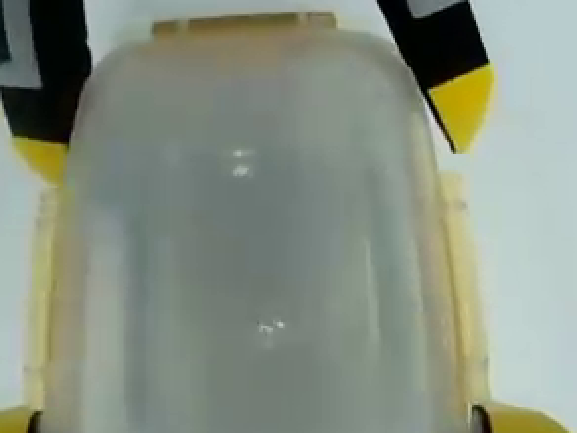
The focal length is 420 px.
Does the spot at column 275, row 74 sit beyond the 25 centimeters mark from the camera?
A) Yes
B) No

B

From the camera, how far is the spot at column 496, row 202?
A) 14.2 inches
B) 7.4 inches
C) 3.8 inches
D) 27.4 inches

B

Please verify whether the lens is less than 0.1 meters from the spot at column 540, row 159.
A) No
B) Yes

A

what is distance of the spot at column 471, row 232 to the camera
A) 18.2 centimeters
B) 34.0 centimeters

A

